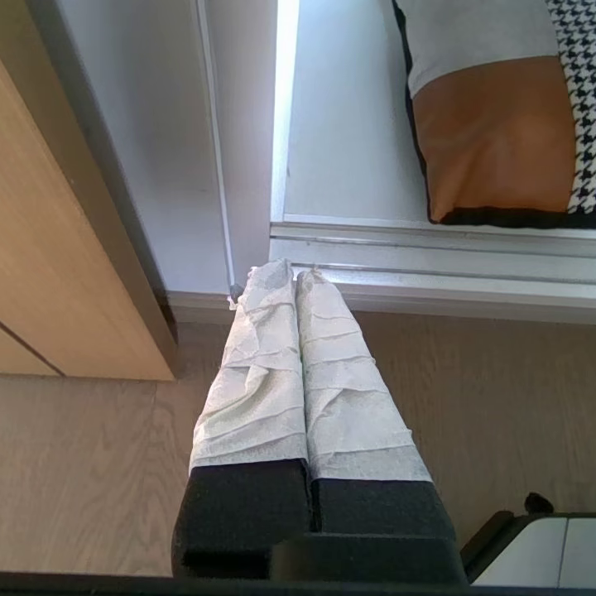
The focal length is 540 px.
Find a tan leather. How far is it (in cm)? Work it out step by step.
Pixel: (492, 110)
Opposite edges: (486, 64), (506, 208)
Size in pixels = √((506 - 486)² + (208 - 64)²) = 145 px
Actual size ≈ 19.6 cm
Distance = focal length × actual size / size in pixels = 540 × 19.6 / 145 = 73.0 cm
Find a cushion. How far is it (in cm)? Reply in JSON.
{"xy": [577, 135], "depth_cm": 66.1}
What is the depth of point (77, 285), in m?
0.452
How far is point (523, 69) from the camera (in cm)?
69.3
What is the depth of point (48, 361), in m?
0.673
